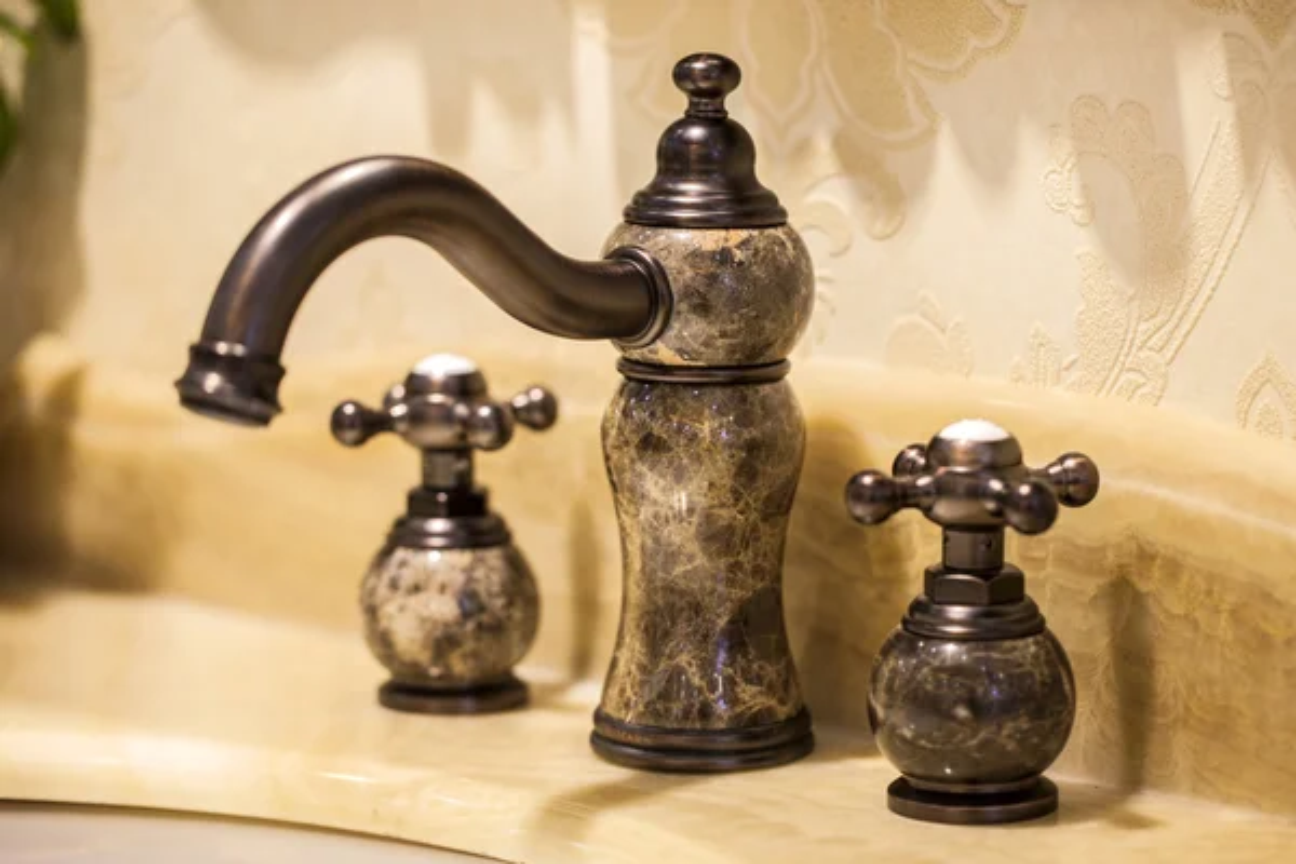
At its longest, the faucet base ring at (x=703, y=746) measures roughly 60 mm.
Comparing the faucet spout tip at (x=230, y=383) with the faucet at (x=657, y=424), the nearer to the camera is the faucet spout tip.
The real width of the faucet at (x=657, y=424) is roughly 150 mm.
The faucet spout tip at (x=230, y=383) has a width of 22 mm.
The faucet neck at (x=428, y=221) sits 769 mm from the camera.
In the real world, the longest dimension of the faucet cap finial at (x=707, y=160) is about 46 mm.
